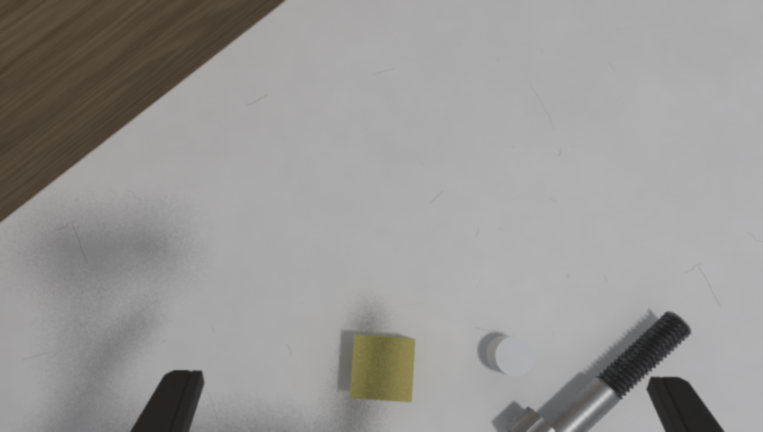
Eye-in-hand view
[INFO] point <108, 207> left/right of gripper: Left.
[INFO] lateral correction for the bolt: Right.
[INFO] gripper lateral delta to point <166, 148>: 16 centimeters left.
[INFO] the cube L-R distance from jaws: 1 centimeter left.
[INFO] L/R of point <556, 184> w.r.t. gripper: Right.
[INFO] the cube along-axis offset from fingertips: 16 centimeters.
